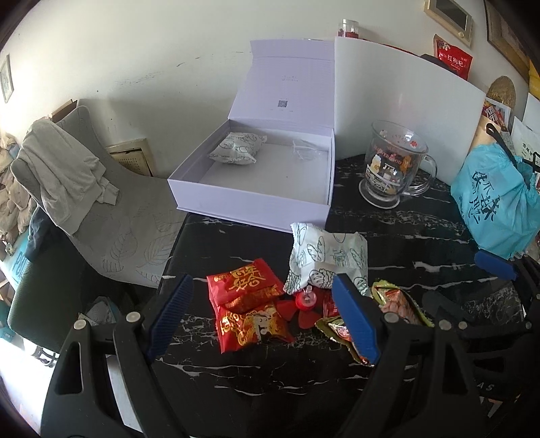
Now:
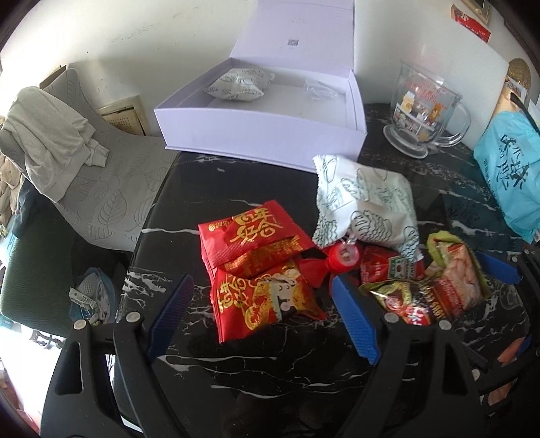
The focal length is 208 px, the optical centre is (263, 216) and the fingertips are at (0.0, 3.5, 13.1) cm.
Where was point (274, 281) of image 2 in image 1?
[257, 315]
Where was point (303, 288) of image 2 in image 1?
[277, 320]
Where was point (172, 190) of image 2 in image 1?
[184, 246]
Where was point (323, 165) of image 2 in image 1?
[298, 231]
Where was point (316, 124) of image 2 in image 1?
[291, 200]
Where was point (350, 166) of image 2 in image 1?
[315, 234]
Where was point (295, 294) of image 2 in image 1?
[270, 324]
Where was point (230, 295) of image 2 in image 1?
[228, 324]
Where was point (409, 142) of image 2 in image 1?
[380, 196]
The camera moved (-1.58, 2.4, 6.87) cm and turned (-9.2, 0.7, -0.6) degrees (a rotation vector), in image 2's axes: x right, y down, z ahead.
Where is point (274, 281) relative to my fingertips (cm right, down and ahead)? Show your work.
Match in image 1: (257, 315)
Lens distortion: too large to triangulate
Estimated depth ≈ 12.2 cm
Right of the camera ≈ 0.6 cm
Down from the camera ≈ 4.0 cm
Offset = (right, down, depth) − fingertips = (0.6, 4.0, 12.2) − (0.0, 3.5, 13.1) = (0.6, 0.5, -0.9) cm
If I closed now, would that point be between the fingertips? yes
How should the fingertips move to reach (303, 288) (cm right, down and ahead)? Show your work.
Match in image 1: (277, 320)
Lens distortion: small
Without the rotation = (277, 320) rotated by (9.2, -0.7, 0.6) degrees = (273, 281)
Disparity in x = 273 − 303 = -30 px
Pixels from centre = 273 − 263 = 10 px
Depth = (focal length × move right − pixels from centre × move ahead) ÷ disparity = (208 × (-1.58) − 10 × 6.87) ÷ (-30) = (-328.64 − 68.7) ÷ (-30) = -397.34 ÷ (-30) = 13.2 cm
Right of the camera ≈ 2.7 cm
Down from the camera ≈ 4.9 cm
Offset = (right, down, depth) − fingertips = (2.7, 4.9, 13.2) − (0.0, 3.5, 13.1) = (2.7, 1.4, 0.1) cm
If I closed now, would that point be between the fingertips? maybe
